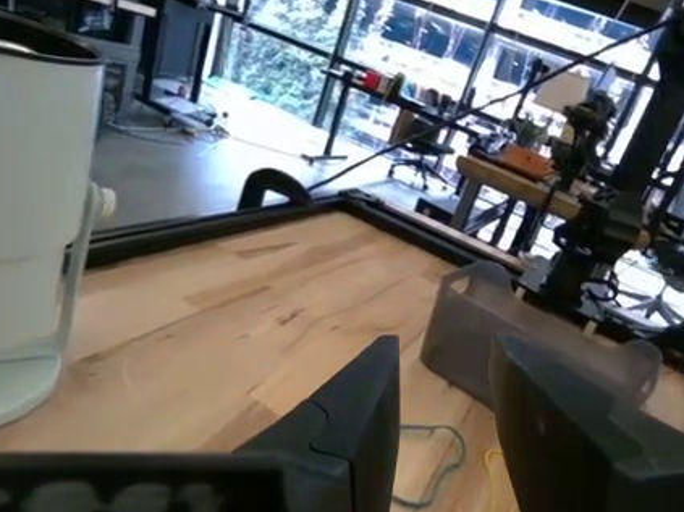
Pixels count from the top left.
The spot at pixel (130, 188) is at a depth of 3.13 m.
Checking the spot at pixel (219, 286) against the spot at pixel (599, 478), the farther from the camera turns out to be the spot at pixel (219, 286).
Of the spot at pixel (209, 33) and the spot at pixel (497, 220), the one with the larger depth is the spot at pixel (209, 33).
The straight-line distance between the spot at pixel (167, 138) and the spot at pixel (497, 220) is 2.61 m.
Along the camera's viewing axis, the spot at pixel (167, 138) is 4.23 m out.
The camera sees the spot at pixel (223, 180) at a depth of 3.76 m.
